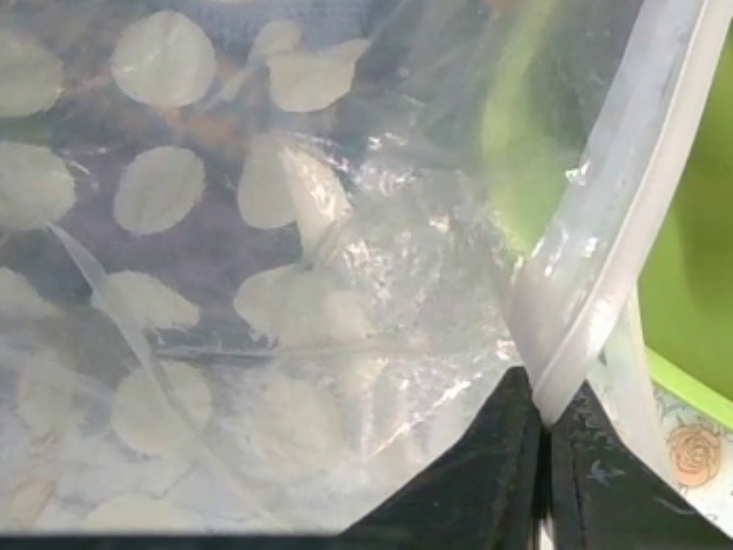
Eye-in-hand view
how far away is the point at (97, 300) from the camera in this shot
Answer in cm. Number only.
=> 31.5
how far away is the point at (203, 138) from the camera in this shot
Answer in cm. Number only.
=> 30.9
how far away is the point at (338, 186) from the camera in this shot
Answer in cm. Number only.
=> 30.8
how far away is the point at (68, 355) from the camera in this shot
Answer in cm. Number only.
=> 31.9
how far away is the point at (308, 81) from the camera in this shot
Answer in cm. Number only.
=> 30.8
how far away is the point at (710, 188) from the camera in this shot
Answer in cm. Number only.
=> 36.7
